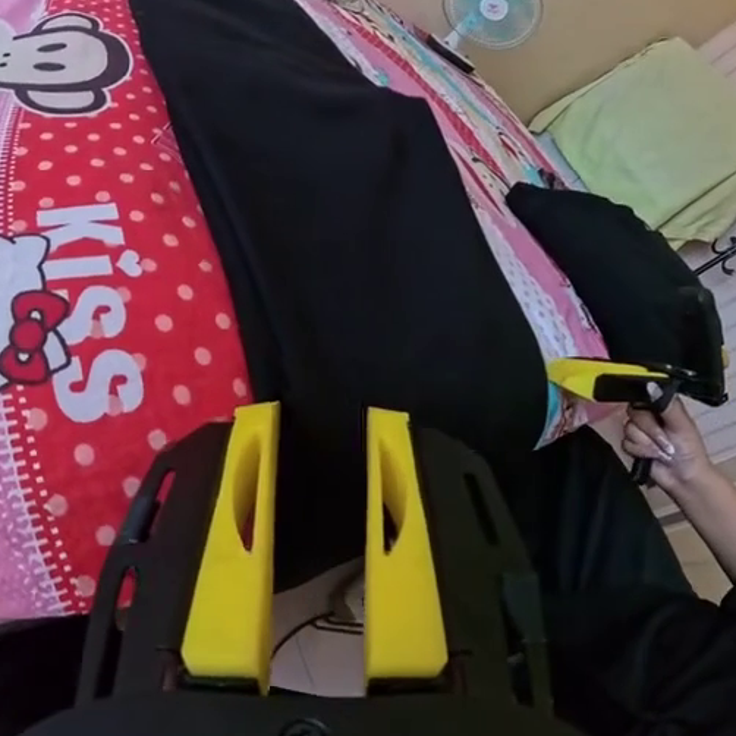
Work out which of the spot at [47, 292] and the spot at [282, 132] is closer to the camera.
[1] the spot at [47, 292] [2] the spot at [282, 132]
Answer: [1]
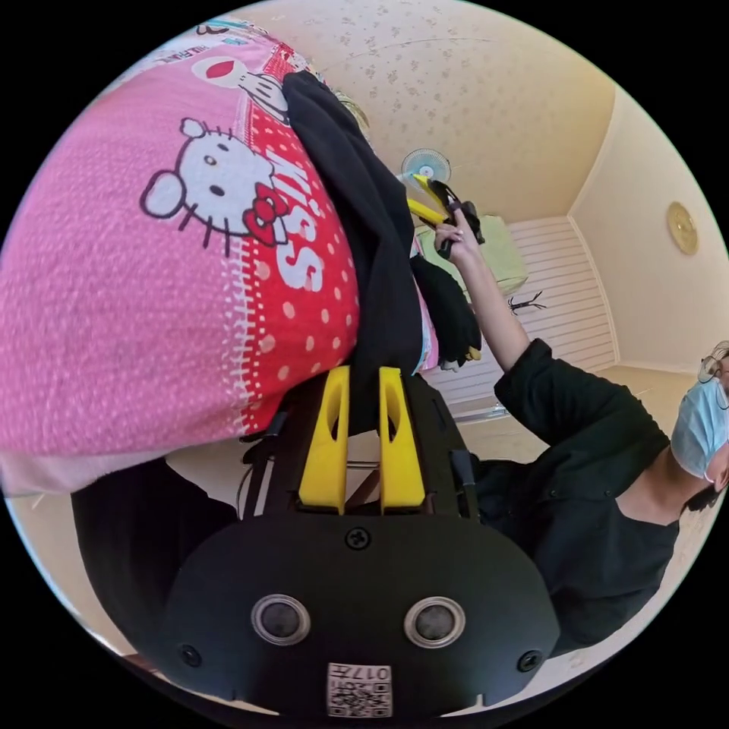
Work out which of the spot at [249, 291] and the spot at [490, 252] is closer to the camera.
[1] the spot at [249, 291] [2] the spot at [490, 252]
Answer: [1]
